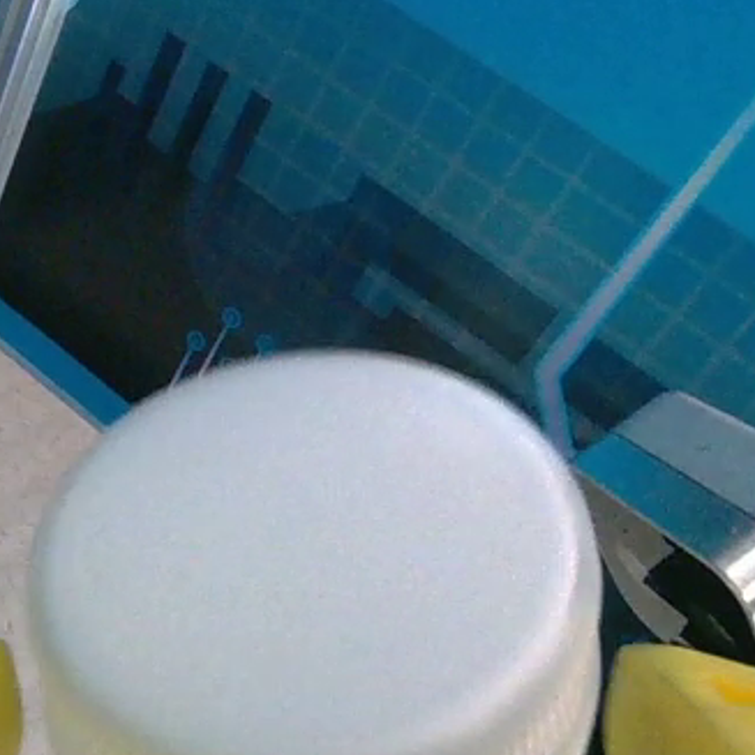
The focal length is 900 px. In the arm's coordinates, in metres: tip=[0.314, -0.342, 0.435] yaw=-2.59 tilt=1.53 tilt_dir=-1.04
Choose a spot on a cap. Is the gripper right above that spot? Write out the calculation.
Cap: at (312, 522)
Spot straight below the gripper: (312, 689)
Gap right in the picture ≈ -0.016 m
Gap up in the picture ≈ -0.014 m (measured in the arm's xy plane; from this camera angle, the point appears above the landing spot)
Picture right, in the arm's axes = (cos(yaw), sin(yaw)) = (cos(-2.59), sin(-2.59)) = (-0.852, -0.524)
Picture up, in the arm's axes = (-sin(yaw), cos(yaw)) = (0.524, -0.852)
Move = gap right * picture right + gap up * picture up = -0.016 * (-0.852, -0.524) + (-0.014) * (0.524, -0.852) = (0.006, 0.020) m
New position = tip + move = (0.314, -0.342) + (0.006, 0.020) = (0.320, -0.322) m
Length of the move = sqrt(0.006^2 + 0.020^2) = 0.021 m
Lined up (within 0.02 m)? 0.021 >= 0.02, so no
